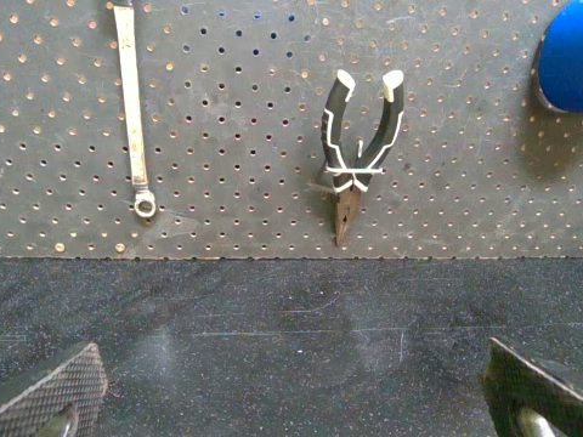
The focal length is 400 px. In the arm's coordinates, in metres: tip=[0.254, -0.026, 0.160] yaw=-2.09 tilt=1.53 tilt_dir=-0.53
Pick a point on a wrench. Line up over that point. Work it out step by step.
Wrench: pixel (141, 183)
Going straight down, the gripper lands: below the image
Gap right in the image ≈ -0.128 m
Gap up in the image ≈ 0.231 m
Image right, in the arm's axes = (cos(yaw), sin(yaw)) = (cos(-2.09), sin(-2.09)) = (-0.496, -0.868)
Image up, in the arm's axes = (-sin(yaw), cos(yaw)) = (0.868, -0.496)
Move = gap right * image right + gap up * image up = -0.128 * (-0.496, -0.868) + 0.231 * (0.868, -0.496) = (0.264, -0.003) m
Target = tip + move = (0.254, -0.026) + (0.264, -0.003) = (0.518, -0.029) m
Distance to move = sqrt(0.264^2 + (-0.003)^2) = 0.264 m
Lined up already (within 0.02 m)? 0.264 >= 0.02, so no
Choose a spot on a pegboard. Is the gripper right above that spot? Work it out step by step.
Pegboard: pixel (516, 180)
Going straight down, the gripper lands: below the image
Gap right in the image ≈ 0.210 m
Gap up in the image ≈ 0.287 m
Image right, in the arm's axes = (cos(yaw), sin(yaw)) = (cos(-2.09), sin(-2.09)) = (-0.496, -0.868)
Image up, in the arm's axes = (-sin(yaw), cos(yaw)) = (0.868, -0.496)
Move = gap right * image right + gap up * image up = 0.210 * (-0.496, -0.868) + 0.287 * (0.868, -0.496) = (0.145, -0.325) m
Target = tip + move = (0.254, -0.026) + (0.145, -0.325) = (0.399, -0.351) m
Distance to move = sqrt(0.145^2 + (-0.325)^2) = 0.356 m
Lined up (within 0.02 m)? 0.356 >= 0.02, so no
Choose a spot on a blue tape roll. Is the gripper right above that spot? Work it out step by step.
Blue tape roll: pixel (578, 30)
Going straight down, the gripper lands: below the image
Gap right in the image ≈ 0.198 m
Gap up in the image ≈ 0.268 m
Image right, in the arm's axes = (cos(yaw), sin(yaw)) = (cos(-2.09), sin(-2.09)) = (-0.496, -0.868)
Image up, in the arm's axes = (-sin(yaw), cos(yaw)) = (0.868, -0.496)
Move = gap right * image right + gap up * image up = 0.198 * (-0.496, -0.868) + 0.268 * (0.868, -0.496) = (0.134, -0.305) m
Target = tip + move = (0.254, -0.026) + (0.134, -0.305) = (0.388, -0.331) m
Distance to move = sqrt(0.134^2 + (-0.305)^2) = 0.333 m
Lined up (within 0.02 m)? 0.333 >= 0.02, so no
